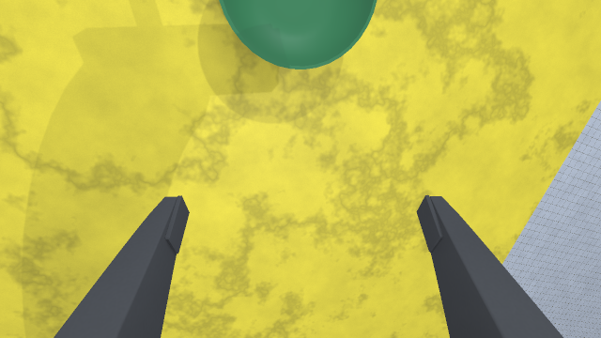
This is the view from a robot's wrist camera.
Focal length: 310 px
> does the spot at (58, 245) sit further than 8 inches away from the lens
Yes.
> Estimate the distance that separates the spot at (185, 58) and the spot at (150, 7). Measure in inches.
1.9 inches.
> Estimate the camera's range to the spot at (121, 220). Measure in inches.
12.8 inches.
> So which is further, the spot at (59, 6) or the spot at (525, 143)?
The spot at (525, 143).
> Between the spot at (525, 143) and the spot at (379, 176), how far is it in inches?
8.0 inches.
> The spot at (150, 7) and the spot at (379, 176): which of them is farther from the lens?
The spot at (379, 176).
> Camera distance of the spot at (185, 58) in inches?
11.2 inches.
